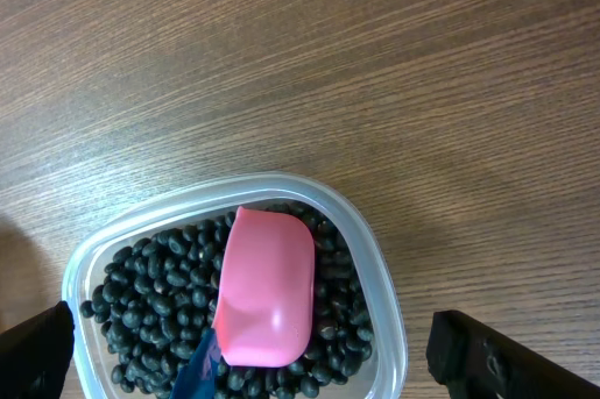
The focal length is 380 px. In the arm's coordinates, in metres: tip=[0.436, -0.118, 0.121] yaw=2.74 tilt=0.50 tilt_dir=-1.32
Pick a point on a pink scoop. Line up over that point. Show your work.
Pink scoop: at (265, 305)
Spot straight below the gripper: (311, 263)
Error right in the image ≈ -0.015 m
Error up in the image ≈ -0.015 m
Image right, in the arm's axes = (cos(yaw), sin(yaw)) = (cos(2.74), sin(2.74)) = (-0.920, 0.391)
Image up, in the arm's axes = (-sin(yaw), cos(yaw)) = (-0.391, -0.920)
Move = error right × image right + error up × image up = -0.015 × (-0.920, 0.391) + (-0.015) × (-0.391, -0.920) = (0.020, 0.008) m
New position = tip + move = (0.436, -0.118) + (0.020, 0.008) = (0.456, -0.110) m
Length of the move = √(0.020² + 0.008²) = 0.022 m
Lined up already (within 0.02 m)? 0.022 ≥ 0.02, so no
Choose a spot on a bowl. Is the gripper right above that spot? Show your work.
Bowl: at (189, 205)
Spot straight below the gripper: (311, 263)
Error right in the image ≈ -0.052 m
Error up in the image ≈ 0.025 m
Image right, in the arm's axes = (cos(yaw), sin(yaw)) = (cos(2.74), sin(2.74)) = (-0.920, 0.391)
Image up, in the arm's axes = (-sin(yaw), cos(yaw)) = (-0.391, -0.920)
Move = error right × image right + error up × image up = -0.052 × (-0.920, 0.391) + 0.025 × (-0.391, -0.920) = (0.038, -0.043) m
New position = tip + move = (0.436, -0.118) + (0.038, -0.043) = (0.474, -0.161) m
Length of the move = √(0.038² + (-0.043)²) = 0.057 m
Lined up (within 0.02 m)? 0.057 ≥ 0.02, so no
